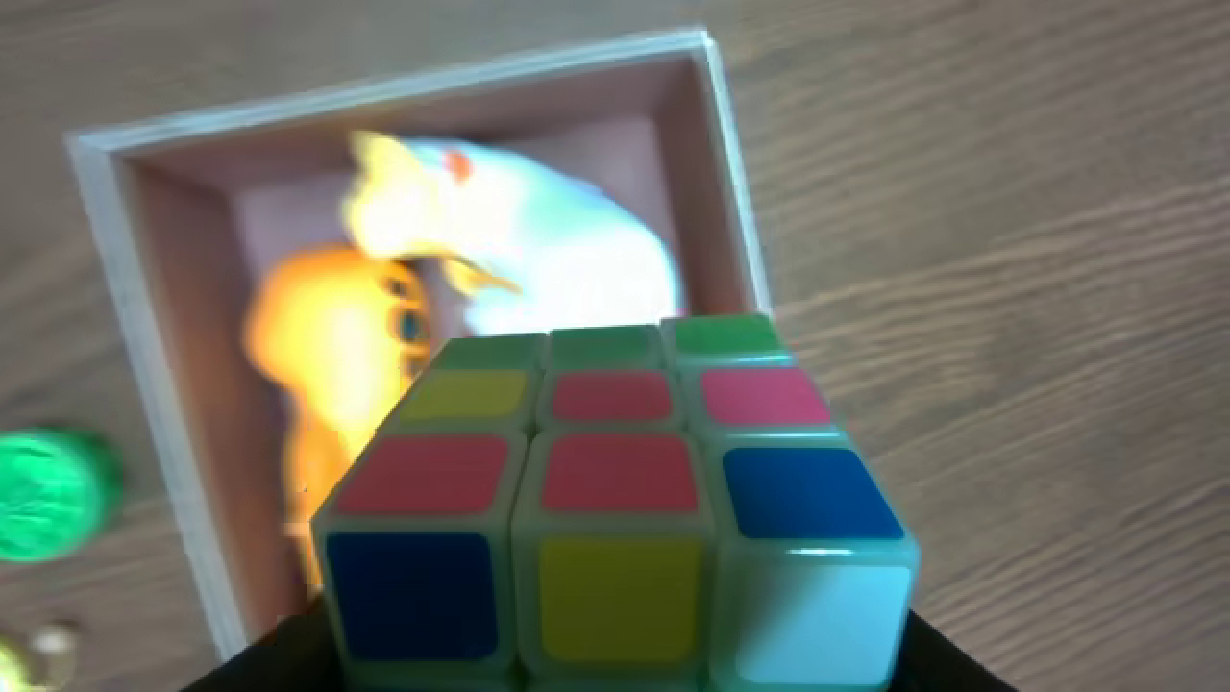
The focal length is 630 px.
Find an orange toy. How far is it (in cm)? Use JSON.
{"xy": [327, 345], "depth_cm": 21.7}
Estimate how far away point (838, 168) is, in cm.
30.3
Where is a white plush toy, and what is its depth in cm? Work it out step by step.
Location: (552, 258)
Opposite edges: (344, 220), (674, 266)
Size in pixels = √((674 - 344)² + (266 - 220)²) = 333 px
Physical size ≈ 12.0 cm
Depth = focal length · physical size / size in pixels = 630 · 12.0 / 333 = 22.7 cm
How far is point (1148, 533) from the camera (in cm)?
34.4
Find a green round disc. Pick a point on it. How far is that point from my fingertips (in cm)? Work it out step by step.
Where the fingertips would meet: at (611, 569), depth ≈ 9.5 cm
Green round disc: at (58, 471), depth ≈ 24.6 cm
Forward = object depth - fingertip depth = 24.6 - 9.5 = 15.1 cm
Right of the fingertips ≈ -22.2 cm
Down from the fingertips ≈ 1.6 cm
Straight-line distance = √(forward² + right² + down²) = √(15.1² + (-22.2)² + 1.6²) = 26.9 cm
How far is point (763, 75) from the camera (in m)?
0.295
